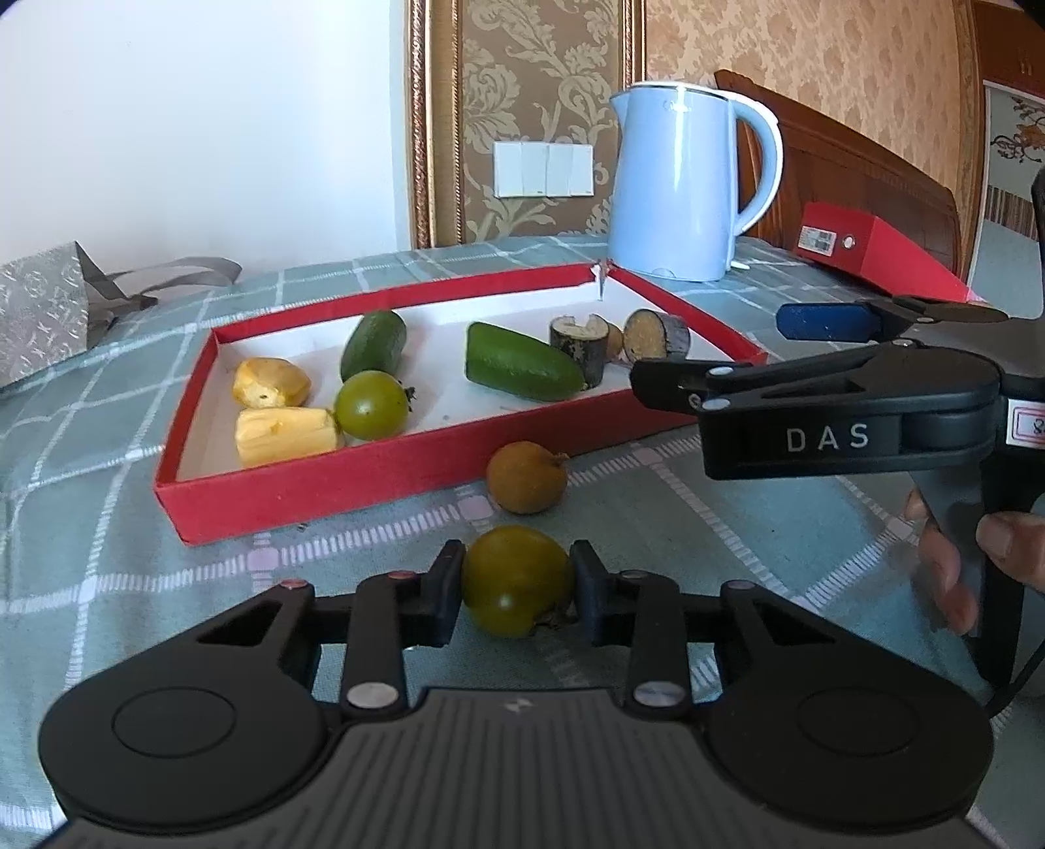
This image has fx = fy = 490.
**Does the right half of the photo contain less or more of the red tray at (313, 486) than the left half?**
less

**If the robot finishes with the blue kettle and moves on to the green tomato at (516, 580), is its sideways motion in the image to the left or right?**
left

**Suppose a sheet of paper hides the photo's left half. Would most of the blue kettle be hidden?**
no

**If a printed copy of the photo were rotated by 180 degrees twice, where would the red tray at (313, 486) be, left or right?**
left

